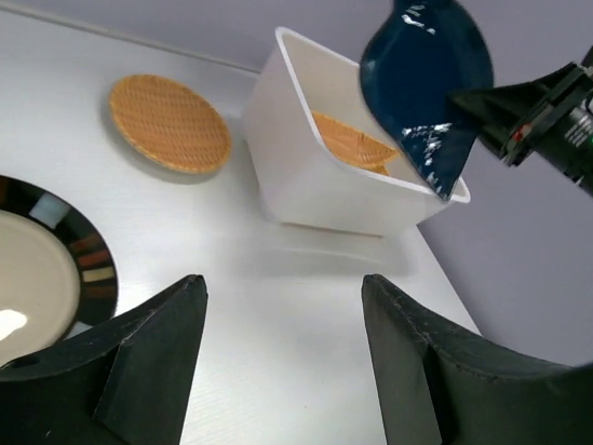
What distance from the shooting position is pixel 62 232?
41.3 centimetres

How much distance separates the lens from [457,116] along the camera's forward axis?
415mm

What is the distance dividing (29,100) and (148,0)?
0.27 metres

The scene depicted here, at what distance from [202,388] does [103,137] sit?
32.6 cm

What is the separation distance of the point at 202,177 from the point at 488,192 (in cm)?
53.6

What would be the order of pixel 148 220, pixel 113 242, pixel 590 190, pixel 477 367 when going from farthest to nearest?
pixel 148 220 > pixel 113 242 > pixel 590 190 > pixel 477 367

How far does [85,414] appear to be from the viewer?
67mm

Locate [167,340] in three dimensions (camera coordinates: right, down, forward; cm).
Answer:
(-3.3, 3.0, 10.6)

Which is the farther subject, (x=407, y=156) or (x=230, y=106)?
(x=230, y=106)

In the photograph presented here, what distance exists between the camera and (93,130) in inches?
20.64

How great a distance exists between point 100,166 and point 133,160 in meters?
0.04

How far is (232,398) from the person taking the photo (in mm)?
439

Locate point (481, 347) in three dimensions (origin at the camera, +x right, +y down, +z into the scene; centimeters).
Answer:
(3.6, 2.4, 8.1)

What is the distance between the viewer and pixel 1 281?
14.38 inches

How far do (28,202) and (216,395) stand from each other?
0.27 meters

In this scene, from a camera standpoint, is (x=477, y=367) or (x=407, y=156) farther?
(x=407, y=156)

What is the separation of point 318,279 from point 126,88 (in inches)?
14.74

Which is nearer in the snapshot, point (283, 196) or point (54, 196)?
point (54, 196)

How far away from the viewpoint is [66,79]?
545mm

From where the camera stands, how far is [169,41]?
724 millimetres

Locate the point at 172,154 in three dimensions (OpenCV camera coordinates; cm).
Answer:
(-16.5, -8.9, 56.3)

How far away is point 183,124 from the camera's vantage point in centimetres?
61.2

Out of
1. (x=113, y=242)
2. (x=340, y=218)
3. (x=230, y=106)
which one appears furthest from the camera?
(x=230, y=106)
